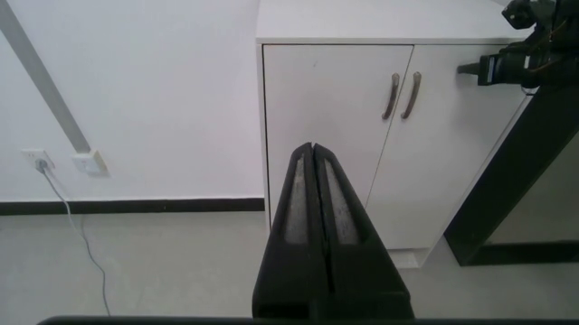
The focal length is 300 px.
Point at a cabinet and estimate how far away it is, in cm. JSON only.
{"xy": [335, 108], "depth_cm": 53.9}
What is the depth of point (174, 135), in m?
0.907
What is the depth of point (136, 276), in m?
0.970
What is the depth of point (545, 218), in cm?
86.5
